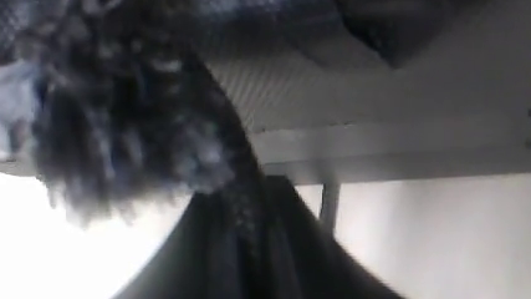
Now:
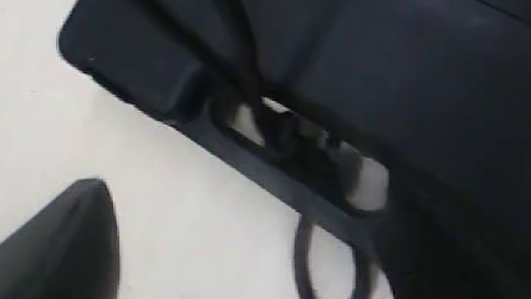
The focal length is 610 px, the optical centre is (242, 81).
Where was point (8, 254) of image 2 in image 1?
on the gripper
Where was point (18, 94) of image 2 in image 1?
out of view
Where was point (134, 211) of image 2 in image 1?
out of view
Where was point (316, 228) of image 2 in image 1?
out of view
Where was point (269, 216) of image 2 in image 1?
out of view
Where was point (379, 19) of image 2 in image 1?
out of view
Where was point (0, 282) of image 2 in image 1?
on the gripper
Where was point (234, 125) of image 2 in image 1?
out of view
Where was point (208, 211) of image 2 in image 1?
out of view
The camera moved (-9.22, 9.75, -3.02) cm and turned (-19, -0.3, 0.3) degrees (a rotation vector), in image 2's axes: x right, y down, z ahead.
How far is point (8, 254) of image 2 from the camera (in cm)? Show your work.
Same point in image 1: it moves with the camera, so can't triangulate
Depth ≈ 8.6 cm
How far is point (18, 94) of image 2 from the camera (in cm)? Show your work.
Same point in image 1: out of view, so can't triangulate
Depth ≈ 39.3 cm
